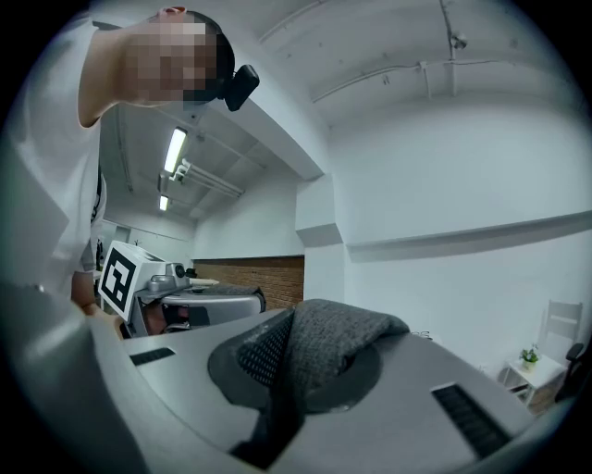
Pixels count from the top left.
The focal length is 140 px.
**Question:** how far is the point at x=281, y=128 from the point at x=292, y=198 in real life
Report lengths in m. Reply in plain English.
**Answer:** Approximately 1.11 metres.

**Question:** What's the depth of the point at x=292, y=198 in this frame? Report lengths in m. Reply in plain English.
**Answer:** Roughly 1.97 metres from the viewpoint.

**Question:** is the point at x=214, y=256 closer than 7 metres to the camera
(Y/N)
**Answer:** Y

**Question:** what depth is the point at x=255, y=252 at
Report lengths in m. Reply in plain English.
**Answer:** Close to 2.26 metres.

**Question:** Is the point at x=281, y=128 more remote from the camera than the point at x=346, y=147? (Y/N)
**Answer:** N

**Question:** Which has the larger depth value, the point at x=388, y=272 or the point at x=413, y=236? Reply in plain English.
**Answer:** Looks like the point at x=388, y=272.

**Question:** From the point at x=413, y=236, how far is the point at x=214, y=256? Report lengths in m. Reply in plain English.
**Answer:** Just about 4.11 metres.

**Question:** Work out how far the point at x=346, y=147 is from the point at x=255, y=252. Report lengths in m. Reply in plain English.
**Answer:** They're about 2.02 metres apart.

